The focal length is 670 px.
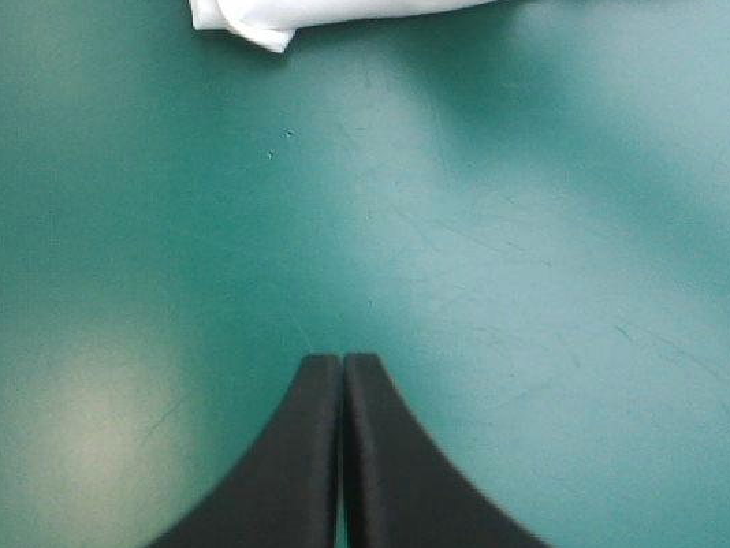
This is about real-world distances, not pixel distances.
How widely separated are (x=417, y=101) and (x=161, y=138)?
0.124 m

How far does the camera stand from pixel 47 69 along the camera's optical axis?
1.063 ft

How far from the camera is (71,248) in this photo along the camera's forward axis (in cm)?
31.5

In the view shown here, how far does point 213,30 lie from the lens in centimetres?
32.4

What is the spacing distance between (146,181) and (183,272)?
49mm

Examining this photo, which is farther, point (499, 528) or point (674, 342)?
point (674, 342)

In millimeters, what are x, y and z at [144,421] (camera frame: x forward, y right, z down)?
(307, -99, 66)

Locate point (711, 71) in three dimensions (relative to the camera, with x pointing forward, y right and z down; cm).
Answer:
(30.8, 15.6, -9.2)

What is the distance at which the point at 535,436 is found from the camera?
0.975 ft

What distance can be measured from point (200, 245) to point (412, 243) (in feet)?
0.323

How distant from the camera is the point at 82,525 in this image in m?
0.304

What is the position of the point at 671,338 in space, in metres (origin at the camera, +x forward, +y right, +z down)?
(0.297, 0.130, 0.027)

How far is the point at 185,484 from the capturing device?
30.2cm

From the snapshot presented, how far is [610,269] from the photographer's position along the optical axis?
30.3 centimetres

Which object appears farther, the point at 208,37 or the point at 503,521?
the point at 208,37

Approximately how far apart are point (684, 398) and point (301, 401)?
0.245 m

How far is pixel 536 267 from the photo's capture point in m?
0.306

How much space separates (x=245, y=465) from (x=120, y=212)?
260 mm

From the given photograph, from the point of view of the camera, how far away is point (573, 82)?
311mm

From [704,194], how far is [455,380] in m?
0.136
